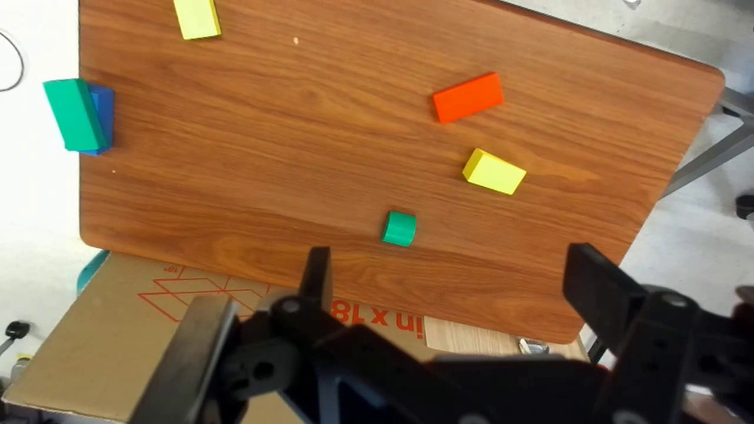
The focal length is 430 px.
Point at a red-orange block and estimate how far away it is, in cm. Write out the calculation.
Pixel: (469, 98)
Endpoints: (436, 110), (500, 86)
Span in pixels = sqrt((500 - 436)^2 + (110 - 86)^2) = 68 px
Physical span: about 6.2 cm
Distance = focal length * physical span / span in pixels = 430 * 6.2 / 68 = 39.2 cm
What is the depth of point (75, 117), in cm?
37.7
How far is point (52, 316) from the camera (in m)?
1.528
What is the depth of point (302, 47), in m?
0.394
